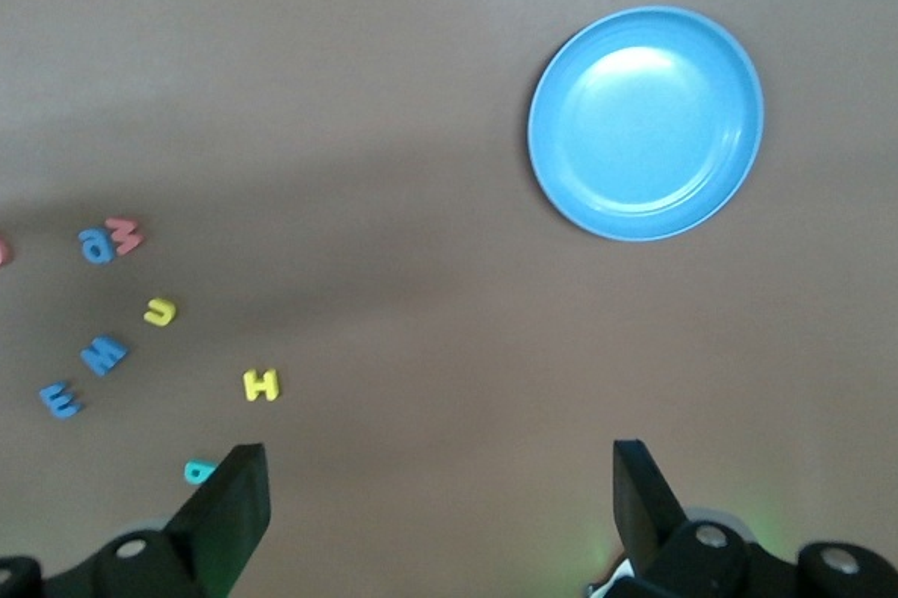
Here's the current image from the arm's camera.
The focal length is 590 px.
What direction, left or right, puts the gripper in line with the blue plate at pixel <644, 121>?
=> Should be right.
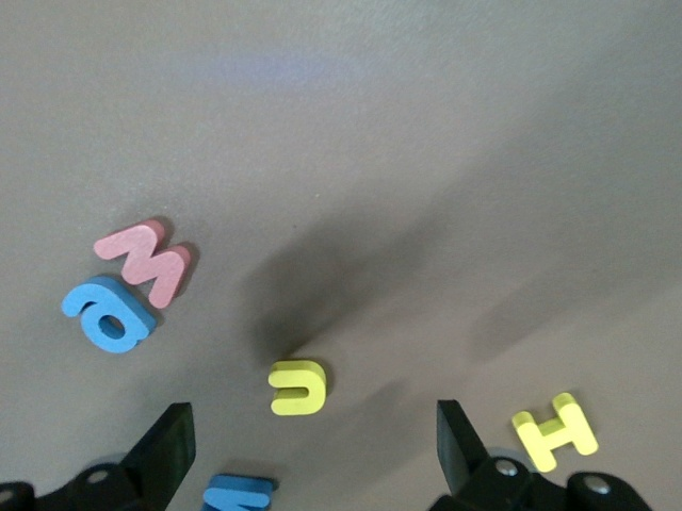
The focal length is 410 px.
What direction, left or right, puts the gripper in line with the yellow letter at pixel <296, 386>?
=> Should be left.
